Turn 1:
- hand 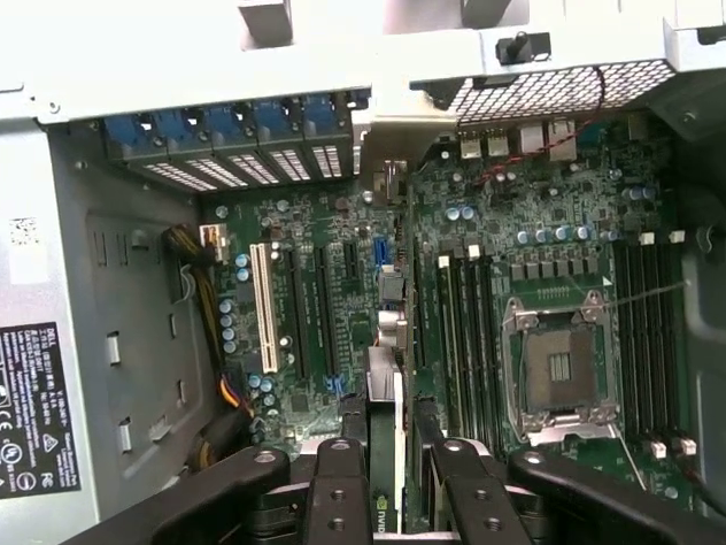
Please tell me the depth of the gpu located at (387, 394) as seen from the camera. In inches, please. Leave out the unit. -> 5.6
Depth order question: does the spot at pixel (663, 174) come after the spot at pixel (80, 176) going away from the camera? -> yes
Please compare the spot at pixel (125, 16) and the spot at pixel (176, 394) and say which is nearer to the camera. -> spot at pixel (176, 394)
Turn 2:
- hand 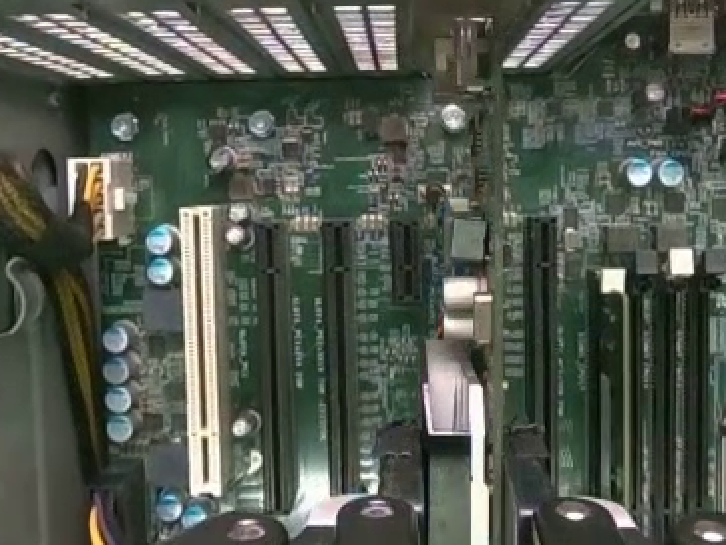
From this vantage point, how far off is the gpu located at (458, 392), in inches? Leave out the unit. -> 5.8
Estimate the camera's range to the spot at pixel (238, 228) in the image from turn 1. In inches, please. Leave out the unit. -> 12.1
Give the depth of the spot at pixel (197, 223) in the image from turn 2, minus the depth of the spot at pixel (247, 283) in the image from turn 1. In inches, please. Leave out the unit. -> -2.8
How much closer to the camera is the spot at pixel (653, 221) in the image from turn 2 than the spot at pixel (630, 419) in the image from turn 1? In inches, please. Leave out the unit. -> 2.9
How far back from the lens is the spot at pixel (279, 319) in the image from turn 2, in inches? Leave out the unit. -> 9.6
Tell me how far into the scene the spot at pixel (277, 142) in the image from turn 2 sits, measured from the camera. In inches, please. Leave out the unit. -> 9.5
